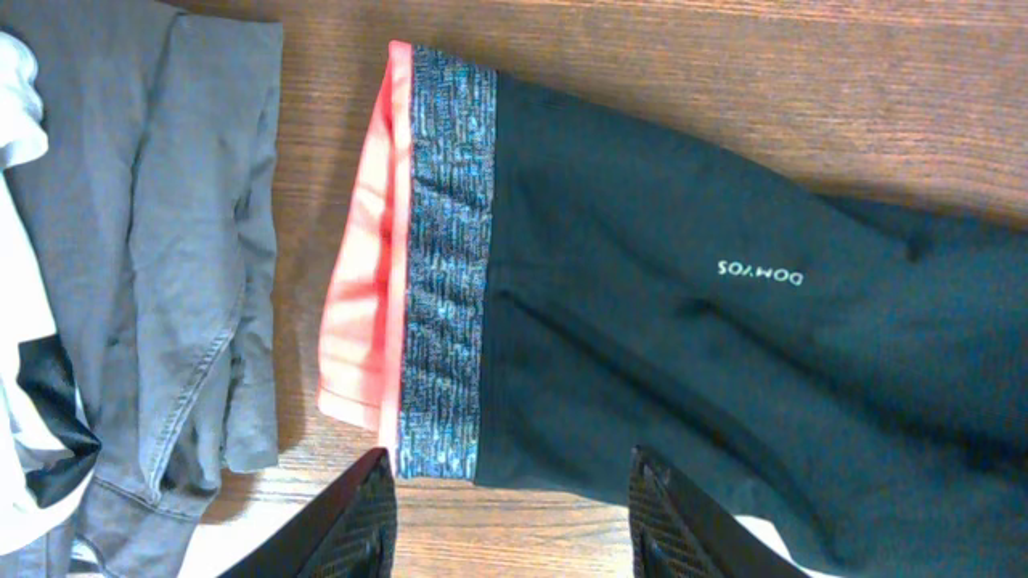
Operator: Tell me how wide the waistband at pixel [450, 256] is. I need it in m. A rough figure will do.
Robot: about 0.04 meters
Operator: Along whichever side is longest, how long is the waistband at pixel [450, 256]? I need it in m. A rough figure will do.
Robot: about 0.20 meters
